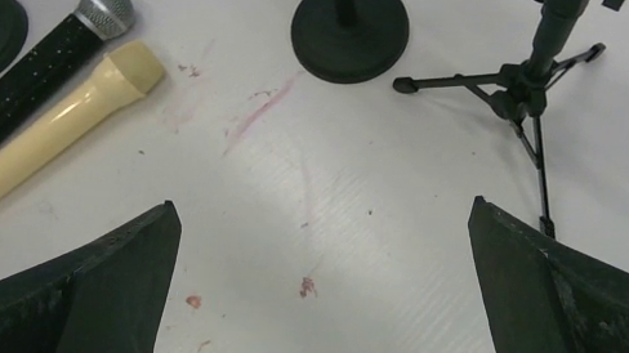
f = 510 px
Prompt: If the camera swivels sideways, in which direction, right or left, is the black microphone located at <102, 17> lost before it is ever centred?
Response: right

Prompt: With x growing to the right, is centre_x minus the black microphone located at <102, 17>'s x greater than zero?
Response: yes

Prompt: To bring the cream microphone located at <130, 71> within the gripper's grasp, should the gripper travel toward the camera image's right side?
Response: no

